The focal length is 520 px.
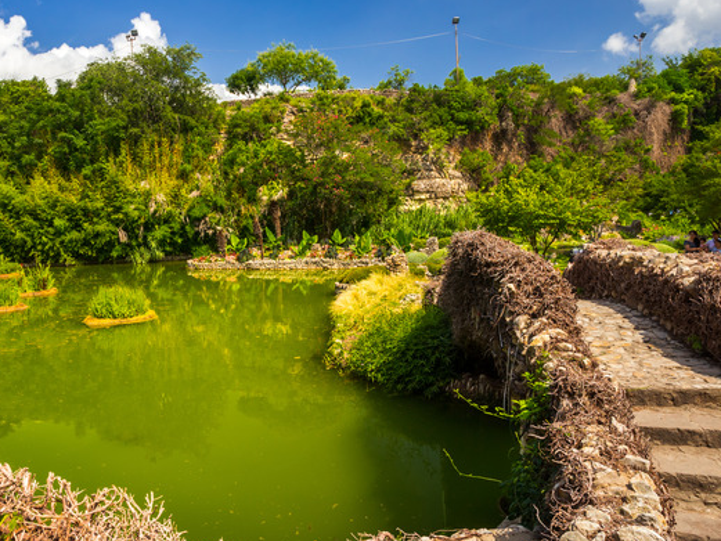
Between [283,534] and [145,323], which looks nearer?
[283,534]

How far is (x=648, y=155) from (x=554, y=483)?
1463 inches

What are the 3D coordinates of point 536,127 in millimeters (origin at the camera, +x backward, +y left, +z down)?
(-34980, -11439, -9340)

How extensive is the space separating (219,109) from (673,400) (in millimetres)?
30955

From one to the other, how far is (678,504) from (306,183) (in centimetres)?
2282

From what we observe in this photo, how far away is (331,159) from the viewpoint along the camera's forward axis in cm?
2470

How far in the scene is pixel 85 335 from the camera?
1066cm

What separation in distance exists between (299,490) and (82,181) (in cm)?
2550

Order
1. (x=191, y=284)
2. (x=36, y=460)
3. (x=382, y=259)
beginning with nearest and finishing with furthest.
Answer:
(x=36, y=460) < (x=191, y=284) < (x=382, y=259)

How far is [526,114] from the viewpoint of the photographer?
113 feet

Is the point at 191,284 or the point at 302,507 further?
the point at 191,284

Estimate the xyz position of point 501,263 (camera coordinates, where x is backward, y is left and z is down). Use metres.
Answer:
(-5.37, -1.42, -0.07)

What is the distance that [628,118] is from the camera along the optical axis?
113 ft

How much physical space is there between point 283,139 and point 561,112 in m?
18.4

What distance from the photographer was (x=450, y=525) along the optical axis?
4773 millimetres

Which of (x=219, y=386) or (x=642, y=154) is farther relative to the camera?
(x=642, y=154)

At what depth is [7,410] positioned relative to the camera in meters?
7.05

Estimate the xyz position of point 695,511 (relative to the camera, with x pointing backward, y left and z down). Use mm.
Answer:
(-3352, -2073, 1498)

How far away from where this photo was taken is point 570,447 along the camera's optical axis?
3.21 metres

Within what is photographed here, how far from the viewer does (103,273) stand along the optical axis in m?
20.4

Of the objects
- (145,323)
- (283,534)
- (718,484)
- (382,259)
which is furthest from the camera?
(382,259)

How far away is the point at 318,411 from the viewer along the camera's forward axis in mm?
7163

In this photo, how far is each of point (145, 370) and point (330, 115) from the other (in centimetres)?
2049
